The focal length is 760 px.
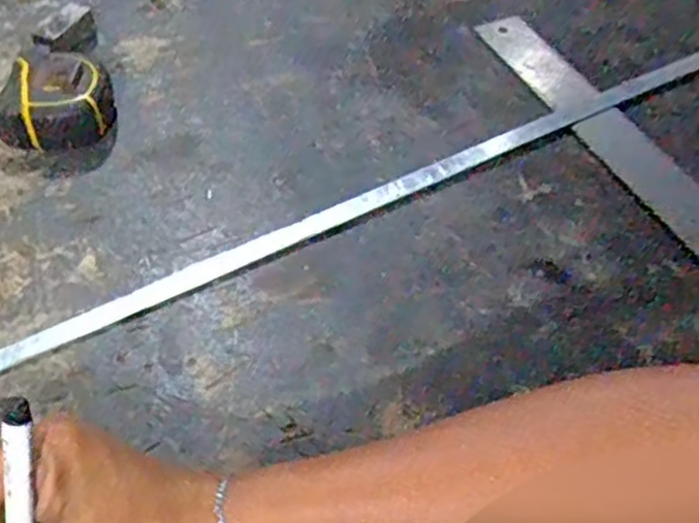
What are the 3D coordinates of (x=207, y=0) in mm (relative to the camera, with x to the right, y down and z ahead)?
(-126, -227, 674)

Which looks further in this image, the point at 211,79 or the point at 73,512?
the point at 211,79

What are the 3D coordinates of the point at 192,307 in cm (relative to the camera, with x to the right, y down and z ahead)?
(-9.6, 2.8, 45.6)

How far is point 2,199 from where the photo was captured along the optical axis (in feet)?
1.665

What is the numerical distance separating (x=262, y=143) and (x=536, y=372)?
25.2 cm

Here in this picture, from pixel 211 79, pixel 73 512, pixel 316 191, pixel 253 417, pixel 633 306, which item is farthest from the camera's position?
pixel 211 79

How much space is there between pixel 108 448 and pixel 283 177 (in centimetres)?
26.8

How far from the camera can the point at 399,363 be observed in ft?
1.443

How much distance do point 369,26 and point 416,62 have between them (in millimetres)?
64

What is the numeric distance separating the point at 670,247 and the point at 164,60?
1.311ft

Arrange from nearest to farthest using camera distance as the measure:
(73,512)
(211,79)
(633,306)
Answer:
(73,512), (633,306), (211,79)

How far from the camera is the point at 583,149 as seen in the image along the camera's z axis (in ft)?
1.839

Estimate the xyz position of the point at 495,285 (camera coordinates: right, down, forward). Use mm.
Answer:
(89, 15, 482)

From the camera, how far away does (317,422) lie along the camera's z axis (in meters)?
0.412

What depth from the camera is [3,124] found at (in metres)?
0.529

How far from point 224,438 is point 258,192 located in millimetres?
190

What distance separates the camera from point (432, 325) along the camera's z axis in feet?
1.510

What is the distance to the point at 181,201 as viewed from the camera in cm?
51.6

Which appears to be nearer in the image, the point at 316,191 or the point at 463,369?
the point at 463,369

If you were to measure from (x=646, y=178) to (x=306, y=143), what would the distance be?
237 mm

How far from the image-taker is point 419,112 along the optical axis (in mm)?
584

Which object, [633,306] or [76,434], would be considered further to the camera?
[633,306]

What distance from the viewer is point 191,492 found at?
0.322m
